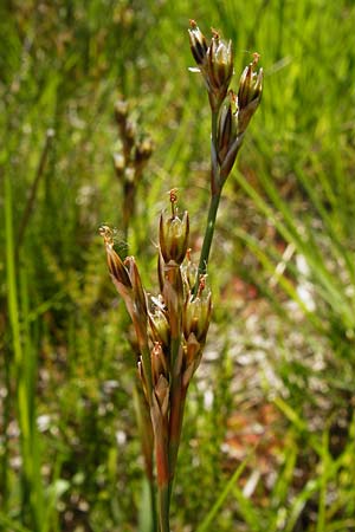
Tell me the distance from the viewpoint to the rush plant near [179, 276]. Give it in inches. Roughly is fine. 4 inches or so.
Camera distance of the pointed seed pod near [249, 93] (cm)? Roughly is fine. Looks like 12 centimeters.
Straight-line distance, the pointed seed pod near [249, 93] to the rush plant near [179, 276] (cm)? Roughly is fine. The distance is about 2 centimeters.
